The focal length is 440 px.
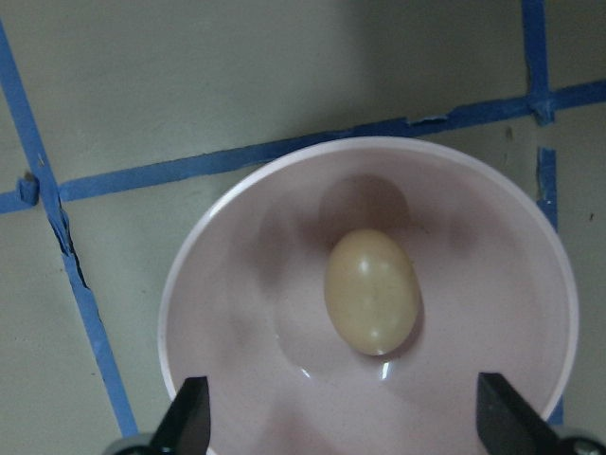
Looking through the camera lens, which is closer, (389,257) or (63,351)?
(389,257)

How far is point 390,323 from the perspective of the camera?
18.8 cm

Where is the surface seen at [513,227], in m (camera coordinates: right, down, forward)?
(0.076, 0.000, 0.160)

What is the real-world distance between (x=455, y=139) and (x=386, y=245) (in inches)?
2.50

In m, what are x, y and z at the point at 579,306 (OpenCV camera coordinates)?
(0.144, 0.041, 0.230)

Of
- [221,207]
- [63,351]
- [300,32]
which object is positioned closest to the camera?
[221,207]

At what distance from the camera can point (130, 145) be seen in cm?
20.8

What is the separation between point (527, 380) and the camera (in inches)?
7.09

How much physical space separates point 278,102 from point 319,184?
0.04 metres

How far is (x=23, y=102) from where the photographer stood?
0.663 feet

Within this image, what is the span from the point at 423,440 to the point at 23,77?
0.811 ft

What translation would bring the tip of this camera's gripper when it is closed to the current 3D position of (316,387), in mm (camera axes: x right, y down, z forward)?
(-7, 22, 62)

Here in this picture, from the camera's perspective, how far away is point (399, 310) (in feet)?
0.61

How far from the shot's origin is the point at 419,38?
0.641ft

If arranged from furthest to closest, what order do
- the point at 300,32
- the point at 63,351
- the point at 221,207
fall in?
the point at 63,351, the point at 300,32, the point at 221,207

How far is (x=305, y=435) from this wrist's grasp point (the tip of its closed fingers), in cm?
5.9

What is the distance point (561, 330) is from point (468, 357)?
0.05 m

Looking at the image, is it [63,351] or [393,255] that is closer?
[393,255]

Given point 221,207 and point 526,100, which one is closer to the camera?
point 221,207

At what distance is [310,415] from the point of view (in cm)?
21.2

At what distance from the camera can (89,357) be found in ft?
0.78

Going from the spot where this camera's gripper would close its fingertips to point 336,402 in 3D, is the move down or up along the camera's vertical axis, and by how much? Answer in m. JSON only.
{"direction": "down", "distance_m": 0.029}

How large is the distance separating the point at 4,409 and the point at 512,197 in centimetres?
28.2

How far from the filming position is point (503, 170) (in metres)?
0.21

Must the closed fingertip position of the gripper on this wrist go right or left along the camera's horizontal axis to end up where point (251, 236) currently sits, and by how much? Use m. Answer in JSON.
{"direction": "left", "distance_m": 0.036}

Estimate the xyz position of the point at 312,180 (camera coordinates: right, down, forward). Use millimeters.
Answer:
(3, -20, 184)

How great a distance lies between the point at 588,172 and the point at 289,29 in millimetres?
157
